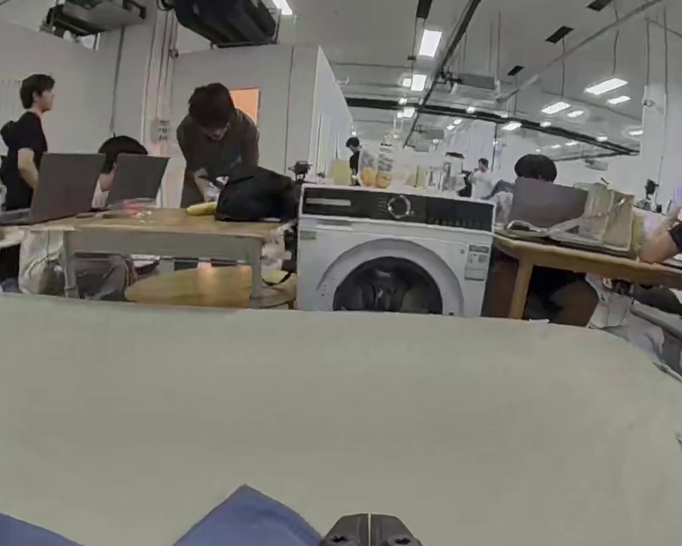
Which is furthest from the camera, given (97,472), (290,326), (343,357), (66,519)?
(290,326)

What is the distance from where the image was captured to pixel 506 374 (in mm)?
587

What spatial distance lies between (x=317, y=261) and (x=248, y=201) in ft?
0.885

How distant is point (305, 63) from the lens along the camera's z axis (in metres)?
5.547

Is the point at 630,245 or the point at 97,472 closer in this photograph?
the point at 97,472

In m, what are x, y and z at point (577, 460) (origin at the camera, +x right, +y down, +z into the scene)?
(0.268, 0.202, 0.363)

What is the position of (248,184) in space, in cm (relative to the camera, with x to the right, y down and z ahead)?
(-26.5, -25.9, 113.2)

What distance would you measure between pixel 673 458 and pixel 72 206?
1.633 meters

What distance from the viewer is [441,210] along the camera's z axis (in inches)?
45.36

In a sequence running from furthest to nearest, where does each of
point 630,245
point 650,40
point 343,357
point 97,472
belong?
point 650,40, point 630,245, point 343,357, point 97,472

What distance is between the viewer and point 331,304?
124.7cm

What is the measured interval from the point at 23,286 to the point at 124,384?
1392 millimetres

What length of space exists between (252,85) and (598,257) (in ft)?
18.672

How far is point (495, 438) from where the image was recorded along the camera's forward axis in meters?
0.412

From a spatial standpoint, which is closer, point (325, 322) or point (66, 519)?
point (66, 519)

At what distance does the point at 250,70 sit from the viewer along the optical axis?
5.529 metres

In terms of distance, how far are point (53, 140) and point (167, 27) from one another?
93.57 inches

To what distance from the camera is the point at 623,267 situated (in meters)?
1.061

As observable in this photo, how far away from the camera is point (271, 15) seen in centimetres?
529.7

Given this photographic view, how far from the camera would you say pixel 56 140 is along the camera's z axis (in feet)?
14.250

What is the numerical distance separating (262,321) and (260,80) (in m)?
5.737

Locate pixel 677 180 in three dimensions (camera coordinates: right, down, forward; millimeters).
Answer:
(4752, -1575, 4381)

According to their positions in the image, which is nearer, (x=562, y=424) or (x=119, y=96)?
(x=562, y=424)
